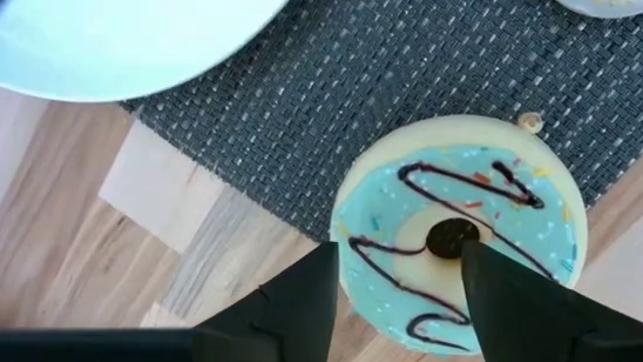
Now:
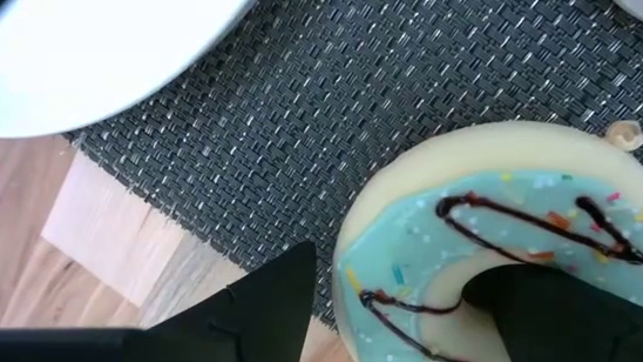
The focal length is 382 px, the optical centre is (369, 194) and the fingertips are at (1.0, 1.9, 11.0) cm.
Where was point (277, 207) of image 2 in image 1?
[302, 160]
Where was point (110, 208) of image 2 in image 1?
[162, 168]
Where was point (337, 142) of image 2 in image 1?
[350, 107]
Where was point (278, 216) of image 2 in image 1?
[303, 168]
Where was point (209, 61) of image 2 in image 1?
[250, 45]
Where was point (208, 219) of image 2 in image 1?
[245, 173]
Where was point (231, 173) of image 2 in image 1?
[265, 134]
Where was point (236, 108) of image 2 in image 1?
[270, 81]
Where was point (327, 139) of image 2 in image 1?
[343, 104]
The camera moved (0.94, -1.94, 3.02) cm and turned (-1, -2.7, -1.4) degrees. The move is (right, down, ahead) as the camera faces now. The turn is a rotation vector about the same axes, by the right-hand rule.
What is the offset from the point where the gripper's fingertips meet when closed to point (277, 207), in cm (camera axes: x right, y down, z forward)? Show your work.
Match in image 1: (302, 160)
Lens distortion: small
Without the rotation = (302, 160) rotated by (1, 2.7, 1.4) degrees = (321, 152)
Parallax in y = 152 - 207 = -55 px
Pixels from centre = 152 - 194 = -42 px
Depth = (focal length · move down - pixels from centre · move ahead) / parallax = (382 · (-1.94) - (-42) · 3.02) / (-55) = (-741.08 - (-126.84)) / (-55) = -614.24 / (-55) = 11.2 cm
Right of the camera = (x - centre x) · depth / focal length = (277 - 369) · 11.2 / 382 = -2.7 cm
Down from the camera = (y - centre y) · depth / focal length = (207 - 194) · 11.2 / 382 = 0.4 cm
From the fingertips = (right, down, depth) - fingertips = (-2.7, 0.4, 11.2) - (1.0, 1.9, 11.0) = (-3.7, -1.5, 0.2) cm
Is that point where the fingertips would close? maybe
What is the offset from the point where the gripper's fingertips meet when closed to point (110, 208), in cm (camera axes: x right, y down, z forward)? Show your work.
Match in image 1: (162, 168)
Lens distortion: small
Without the rotation = (162, 168) rotated by (1, 2.7, 1.4) degrees = (185, 157)
Parallax in x = 185 - 110 = 75 px
Pixels from centre = 185 - 369 = -184 px
Depth = (focal length · move right - pixels from centre · move ahead) / parallax = (382 · 0.94 - (-184) · 3.02) / 75 = (359.08 - (-555.68)) / 75 = 914.76 / 75 = 12.2 cm
Right of the camera = (x - centre x) · depth / focal length = (110 - 369) · 12.2 / 382 = -8.3 cm
Down from the camera = (y - centre y) · depth / focal length = (208 - 194) · 12.2 / 382 = 0.4 cm
From the fingertips = (right, down, depth) - fingertips = (-8.3, 0.4, 12.2) - (1.0, 1.9, 11.0) = (-9.3, -1.5, 1.2) cm
Is that point where the fingertips would close? no
